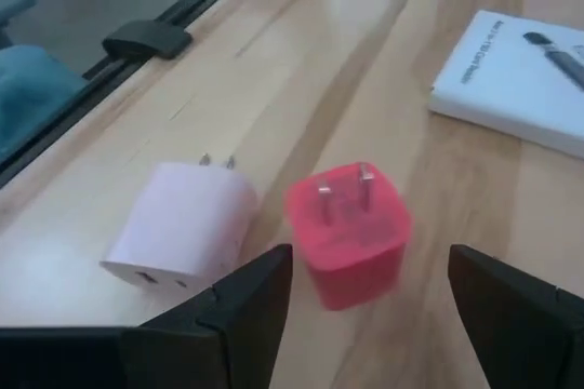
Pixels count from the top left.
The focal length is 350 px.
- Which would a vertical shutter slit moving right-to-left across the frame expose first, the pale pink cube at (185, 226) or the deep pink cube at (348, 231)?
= the deep pink cube
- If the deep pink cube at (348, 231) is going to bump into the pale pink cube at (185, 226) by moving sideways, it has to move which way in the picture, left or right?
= left
